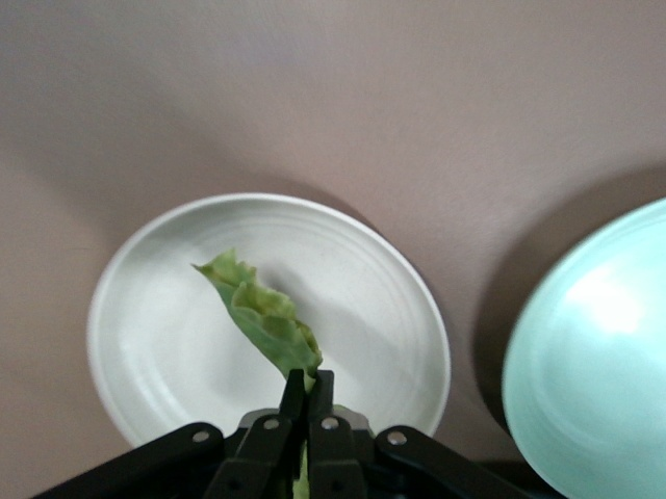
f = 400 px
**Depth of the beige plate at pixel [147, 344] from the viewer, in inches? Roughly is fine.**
Around 9 in.

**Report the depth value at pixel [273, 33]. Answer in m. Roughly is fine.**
Around 0.20 m.

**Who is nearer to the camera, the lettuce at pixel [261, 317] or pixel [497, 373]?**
The lettuce at pixel [261, 317].

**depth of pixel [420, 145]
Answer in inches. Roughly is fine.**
Around 8 in.

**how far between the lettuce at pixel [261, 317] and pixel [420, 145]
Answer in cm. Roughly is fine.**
Around 12 cm.

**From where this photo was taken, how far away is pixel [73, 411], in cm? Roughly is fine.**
Around 27 cm.

